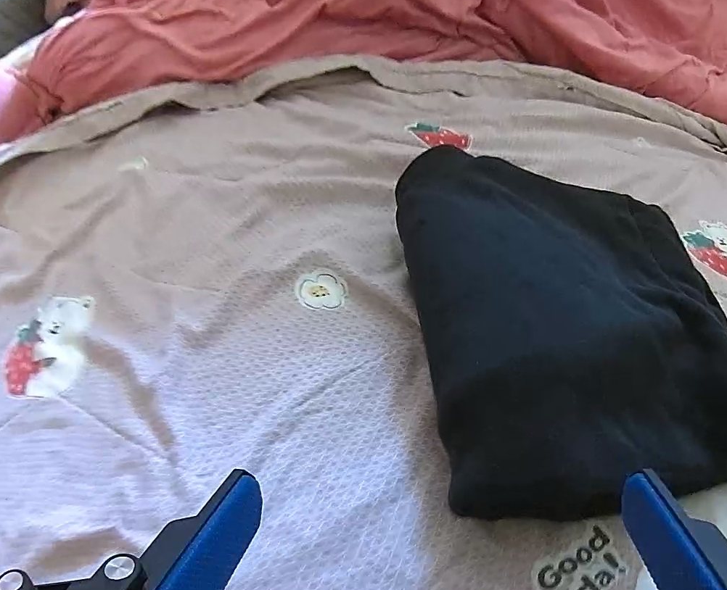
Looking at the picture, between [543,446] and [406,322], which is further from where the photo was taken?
[406,322]

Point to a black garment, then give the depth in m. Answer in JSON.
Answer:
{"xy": [556, 335], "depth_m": 0.183}

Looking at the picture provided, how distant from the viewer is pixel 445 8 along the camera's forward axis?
503 mm

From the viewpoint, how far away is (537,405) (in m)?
0.17

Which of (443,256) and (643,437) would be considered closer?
(643,437)

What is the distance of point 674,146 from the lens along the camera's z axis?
469mm

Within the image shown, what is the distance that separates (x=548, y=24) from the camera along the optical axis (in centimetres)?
49.3

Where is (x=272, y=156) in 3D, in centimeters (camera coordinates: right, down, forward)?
(-8.7, -12.9, 39.7)

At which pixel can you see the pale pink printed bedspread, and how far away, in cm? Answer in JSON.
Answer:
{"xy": [223, 400], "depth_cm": 23.4}

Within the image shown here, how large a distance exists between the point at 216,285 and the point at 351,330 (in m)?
0.10

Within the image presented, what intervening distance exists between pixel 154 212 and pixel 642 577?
426 millimetres

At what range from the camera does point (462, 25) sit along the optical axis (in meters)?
0.53

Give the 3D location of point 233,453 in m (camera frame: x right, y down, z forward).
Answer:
(-0.068, 0.077, 0.210)

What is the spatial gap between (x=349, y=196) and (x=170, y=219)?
0.489 feet

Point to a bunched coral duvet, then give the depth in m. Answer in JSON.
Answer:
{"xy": [477, 1], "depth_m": 0.514}

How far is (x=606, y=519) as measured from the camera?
0.18m

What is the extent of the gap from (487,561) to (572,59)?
2.030ft

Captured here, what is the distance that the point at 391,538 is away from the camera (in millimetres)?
178

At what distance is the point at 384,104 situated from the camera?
47.8 centimetres

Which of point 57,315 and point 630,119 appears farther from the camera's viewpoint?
point 630,119
